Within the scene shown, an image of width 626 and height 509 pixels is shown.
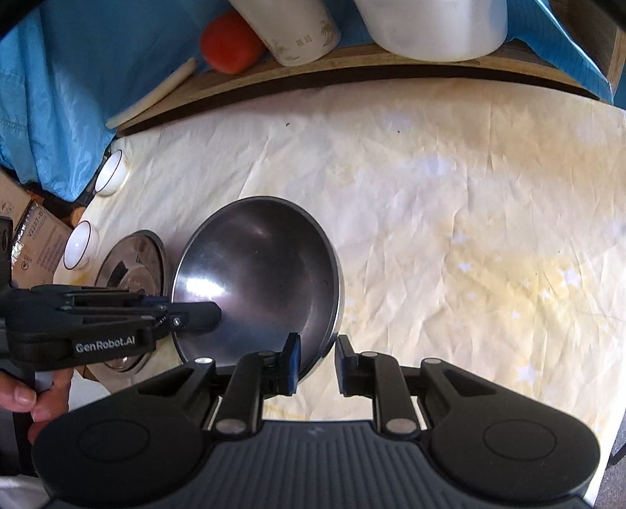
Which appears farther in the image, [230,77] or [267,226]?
[230,77]

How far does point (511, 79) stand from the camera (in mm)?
136

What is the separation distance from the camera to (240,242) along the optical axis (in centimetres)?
17.8

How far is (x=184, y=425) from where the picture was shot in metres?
0.05

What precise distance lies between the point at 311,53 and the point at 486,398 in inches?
9.88

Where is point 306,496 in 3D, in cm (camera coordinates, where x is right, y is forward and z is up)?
(-0.1, 3.7, -3.7)

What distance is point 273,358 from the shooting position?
10.1 cm

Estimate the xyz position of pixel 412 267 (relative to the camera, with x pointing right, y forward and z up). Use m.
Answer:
(0.061, 0.176, 0.003)

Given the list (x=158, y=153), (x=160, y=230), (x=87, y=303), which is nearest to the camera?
(x=87, y=303)

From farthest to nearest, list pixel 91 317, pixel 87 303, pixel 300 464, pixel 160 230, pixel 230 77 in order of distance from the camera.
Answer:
1. pixel 160 230
2. pixel 230 77
3. pixel 87 303
4. pixel 91 317
5. pixel 300 464

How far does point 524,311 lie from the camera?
0.13 metres

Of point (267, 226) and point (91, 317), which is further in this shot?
point (267, 226)

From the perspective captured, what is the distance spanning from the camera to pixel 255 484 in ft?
0.13

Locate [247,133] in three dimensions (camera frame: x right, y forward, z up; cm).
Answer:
(-7.5, 29.1, 15.5)

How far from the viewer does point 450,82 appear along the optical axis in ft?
0.55

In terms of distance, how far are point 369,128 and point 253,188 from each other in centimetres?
11.9

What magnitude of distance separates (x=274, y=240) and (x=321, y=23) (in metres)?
0.18

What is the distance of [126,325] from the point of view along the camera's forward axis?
123 millimetres

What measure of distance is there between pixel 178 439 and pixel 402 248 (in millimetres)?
168

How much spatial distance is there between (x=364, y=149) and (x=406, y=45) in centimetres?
9.7

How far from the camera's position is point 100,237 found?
391mm

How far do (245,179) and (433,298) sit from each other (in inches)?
8.11
